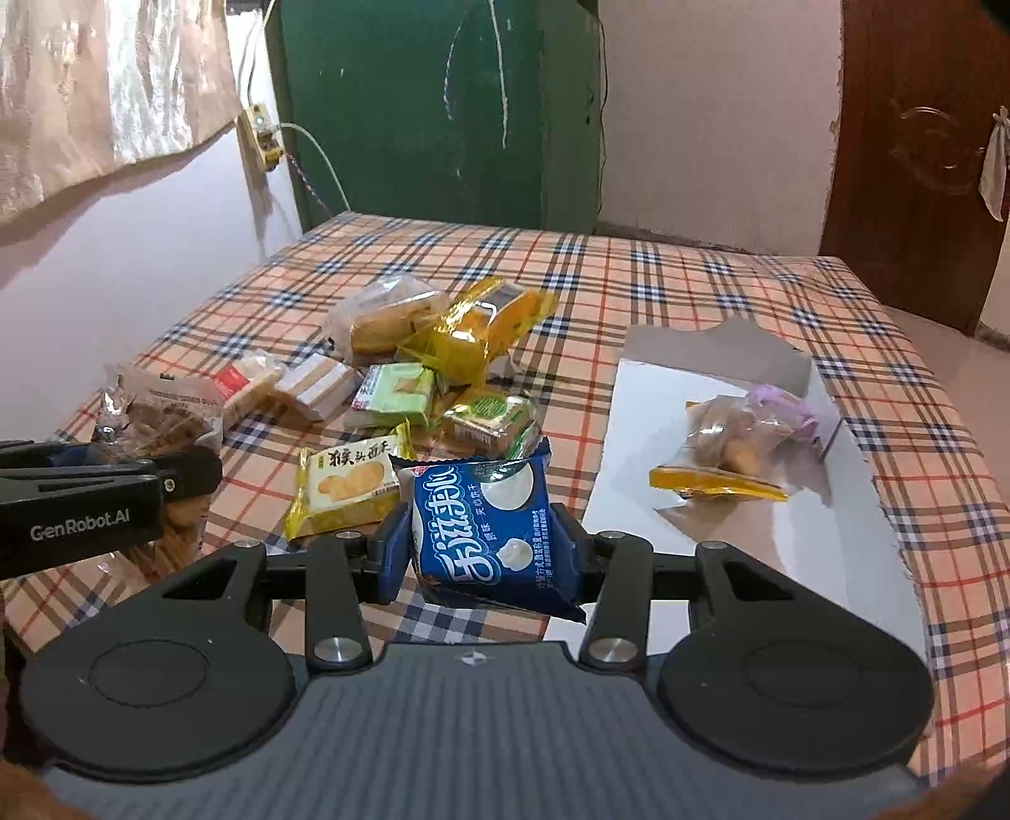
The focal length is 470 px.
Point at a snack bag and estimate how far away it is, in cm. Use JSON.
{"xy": [496, 311], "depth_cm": 31.5}
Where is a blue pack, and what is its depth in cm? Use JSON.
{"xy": [489, 539], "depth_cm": 12.1}
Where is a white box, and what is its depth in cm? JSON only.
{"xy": [832, 539], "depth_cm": 21.3}
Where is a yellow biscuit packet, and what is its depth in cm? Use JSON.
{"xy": [345, 485], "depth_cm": 25.7}
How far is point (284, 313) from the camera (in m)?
0.462
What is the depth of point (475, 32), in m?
0.633
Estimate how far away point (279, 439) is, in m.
0.319
